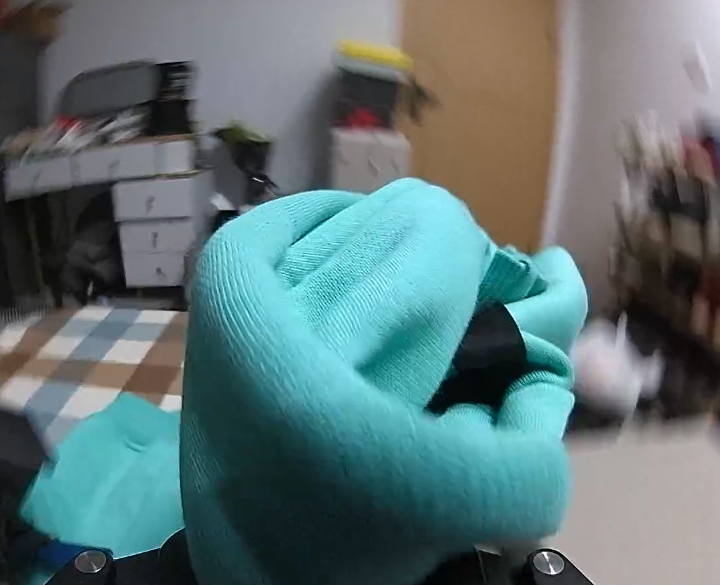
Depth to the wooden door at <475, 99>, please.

The wooden door at <475, 99> has a depth from the camera of 1.84 m.

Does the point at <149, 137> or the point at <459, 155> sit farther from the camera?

Looking at the point at <149, 137> and the point at <459, 155>, the one further back is the point at <459, 155>.

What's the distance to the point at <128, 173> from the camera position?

The z-distance from the camera to the point at <128, 173> is 1.39 m.

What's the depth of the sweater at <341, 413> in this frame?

The depth of the sweater at <341, 413> is 0.05 m.

